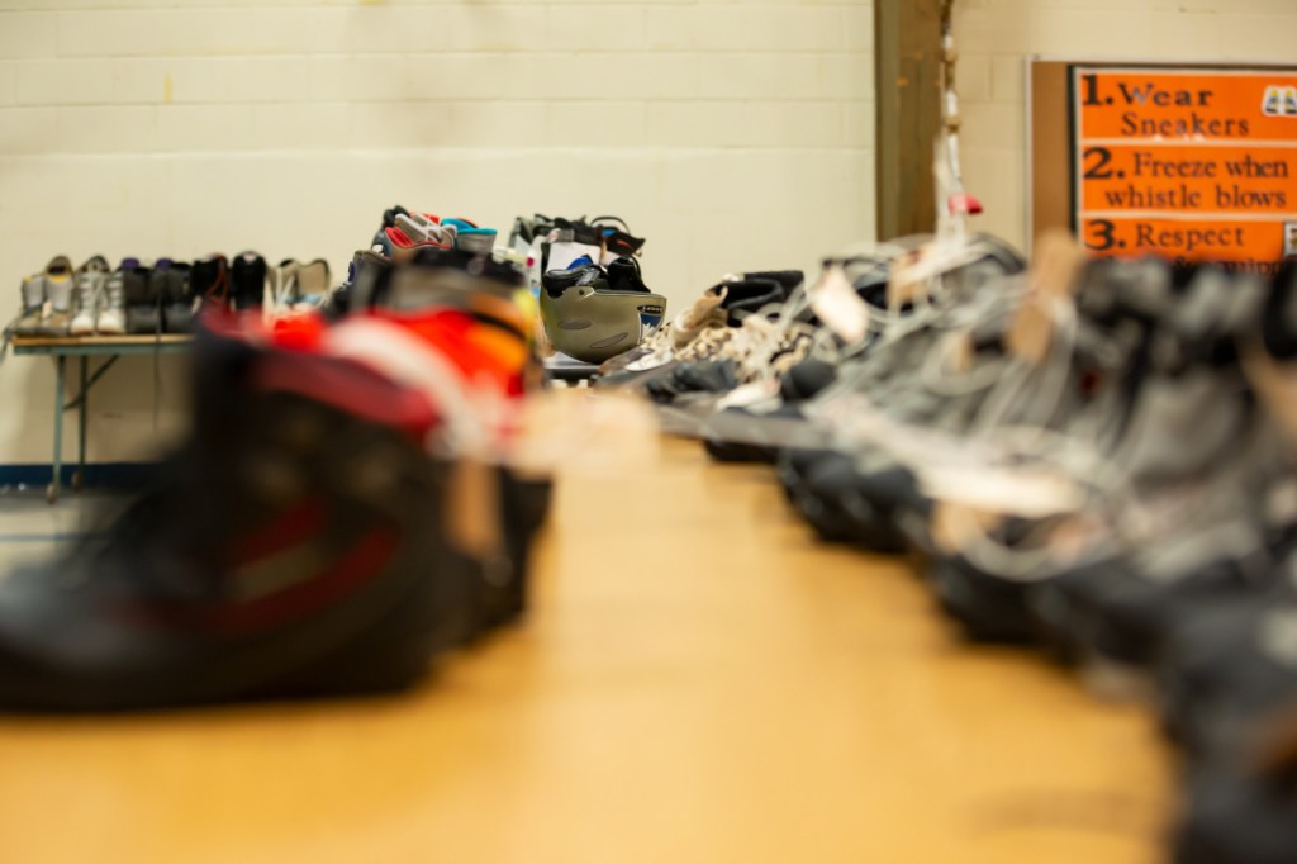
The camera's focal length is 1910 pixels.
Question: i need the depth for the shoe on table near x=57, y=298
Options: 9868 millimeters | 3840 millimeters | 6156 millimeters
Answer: 3840 millimeters

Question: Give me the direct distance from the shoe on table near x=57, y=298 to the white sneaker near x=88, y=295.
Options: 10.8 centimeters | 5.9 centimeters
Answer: 5.9 centimeters

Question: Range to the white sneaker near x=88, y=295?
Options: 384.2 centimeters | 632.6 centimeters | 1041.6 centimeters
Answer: 384.2 centimeters

